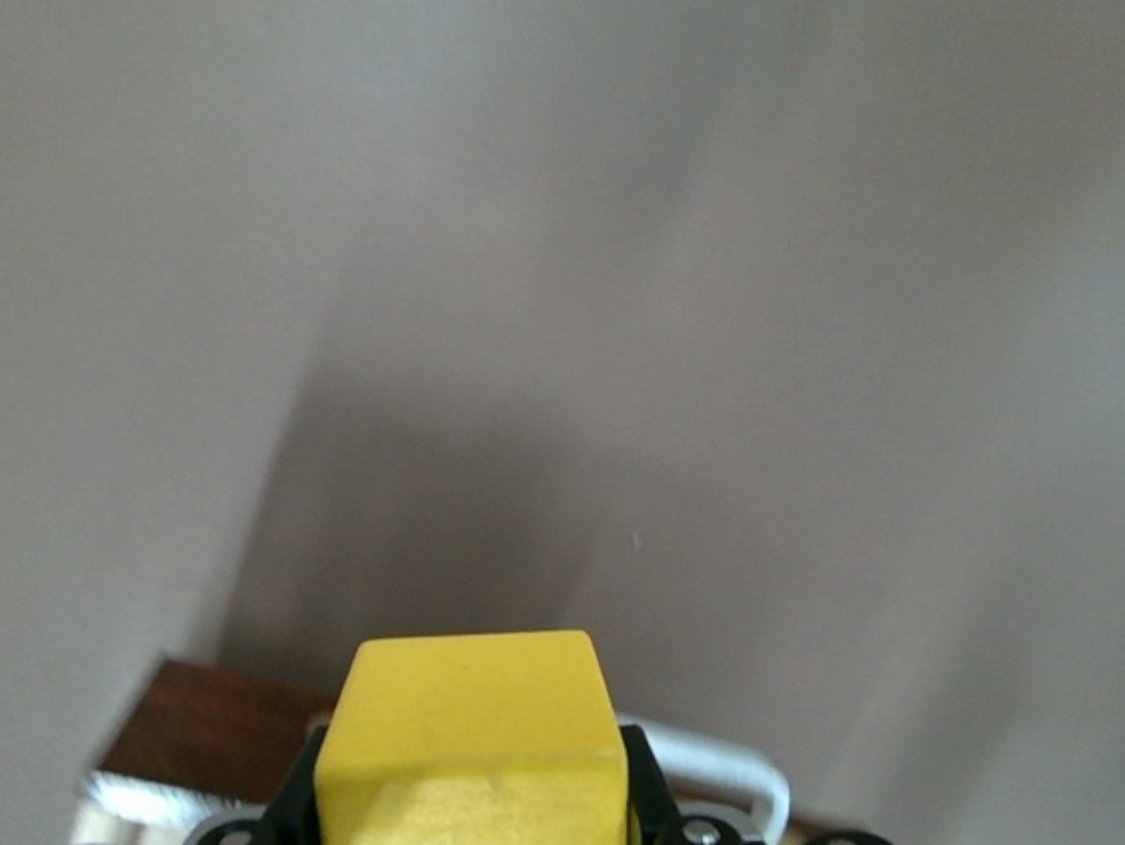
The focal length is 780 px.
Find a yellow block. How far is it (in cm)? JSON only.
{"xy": [471, 779], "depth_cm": 11.9}
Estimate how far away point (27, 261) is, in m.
0.34
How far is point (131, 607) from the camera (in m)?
0.38
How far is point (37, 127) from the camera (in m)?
0.32
